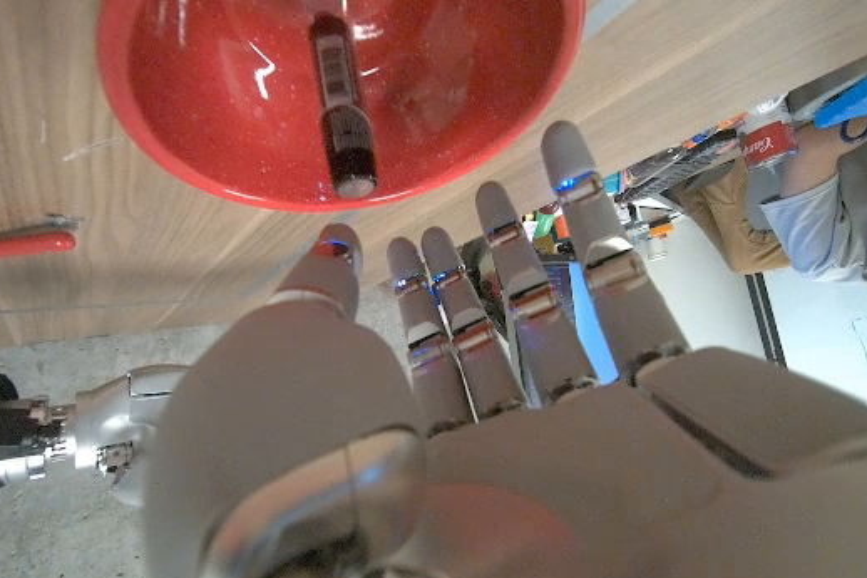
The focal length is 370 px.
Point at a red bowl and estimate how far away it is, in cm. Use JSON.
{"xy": [464, 61], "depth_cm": 17.5}
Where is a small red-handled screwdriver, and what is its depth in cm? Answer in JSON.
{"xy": [14, 245], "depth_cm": 26.4}
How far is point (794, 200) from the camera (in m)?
0.85
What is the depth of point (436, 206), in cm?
41.0
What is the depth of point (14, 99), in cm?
16.6
